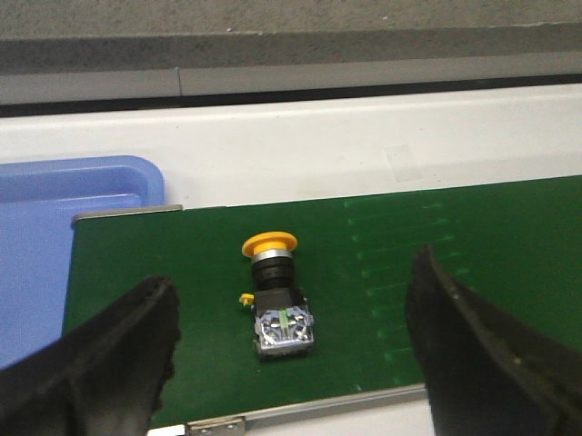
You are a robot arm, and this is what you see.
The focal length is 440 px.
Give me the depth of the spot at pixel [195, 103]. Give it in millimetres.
Relative to the camera, the spot at pixel [195, 103] sits at a depth of 503 mm.
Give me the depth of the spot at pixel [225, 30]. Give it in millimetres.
Relative to the camera, the spot at pixel [225, 30] sits at a depth of 424 mm.
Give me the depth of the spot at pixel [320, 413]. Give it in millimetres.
Relative to the camera, the spot at pixel [320, 413] sits at a depth of 336 mm.
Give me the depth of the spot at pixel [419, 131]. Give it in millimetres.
Relative to the camera, the spot at pixel [419, 131] sits at a depth of 509 mm.
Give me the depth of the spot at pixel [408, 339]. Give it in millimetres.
Relative to the camera, the spot at pixel [408, 339] sits at a depth of 303 mm.
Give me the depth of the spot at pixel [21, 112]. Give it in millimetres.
Relative to the camera, the spot at pixel [21, 112] sits at a depth of 467 mm.
